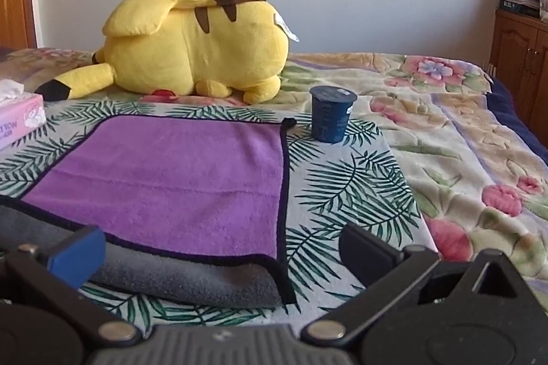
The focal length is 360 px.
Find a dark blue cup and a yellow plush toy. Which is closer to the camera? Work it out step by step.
Dark blue cup: pixel (332, 103), depth ≈ 42.7 cm
Yellow plush toy: pixel (180, 40), depth ≈ 62.5 cm
Comparison: 42.7 < 62.5
Closer to the camera: dark blue cup
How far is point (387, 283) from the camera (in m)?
0.070
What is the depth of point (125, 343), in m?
0.053
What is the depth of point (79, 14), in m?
1.625
